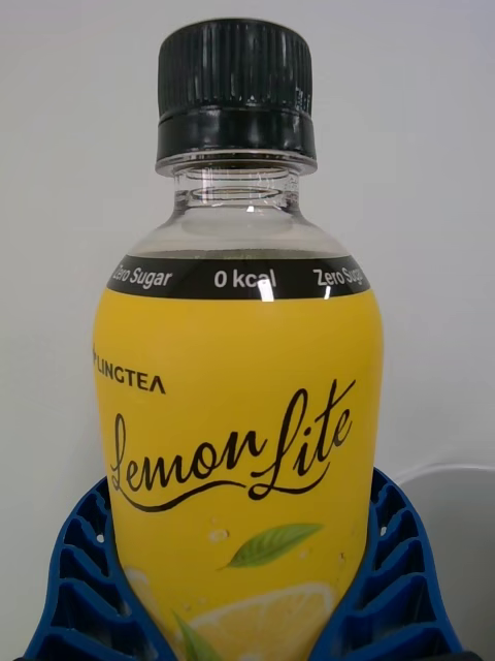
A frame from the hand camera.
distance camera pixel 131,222 about 22.1 cm
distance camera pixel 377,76 about 26.4 cm
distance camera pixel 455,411 about 35.2 cm
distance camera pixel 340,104 about 25.8 cm
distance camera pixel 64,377 about 21.8 cm
